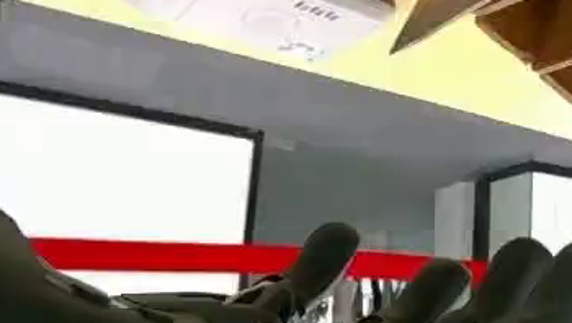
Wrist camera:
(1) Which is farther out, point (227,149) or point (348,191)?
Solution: point (348,191)
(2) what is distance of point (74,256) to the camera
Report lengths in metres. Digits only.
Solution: 1.1
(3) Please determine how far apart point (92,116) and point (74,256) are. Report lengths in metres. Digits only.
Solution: 2.5
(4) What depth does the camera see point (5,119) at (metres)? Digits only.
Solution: 3.4
